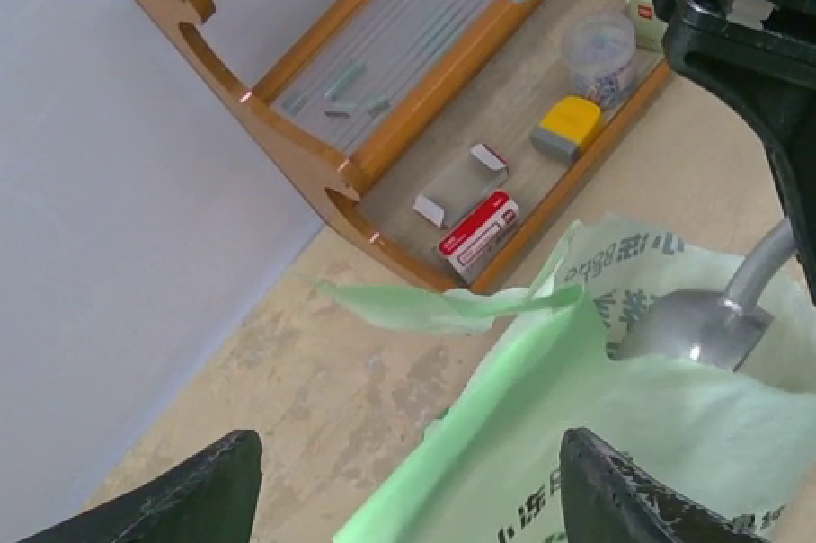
If a printed copy of the photo were rotated by 180 degrees twice, where would the metal scoop seen at column 716, row 329 be, right or left?
[A] right
[B] left

[A] right

If the robot shifts sideways to the camera's right, does it go away from or toward the bag seen at column 723, row 421?
[A] toward
[B] away from

[A] toward

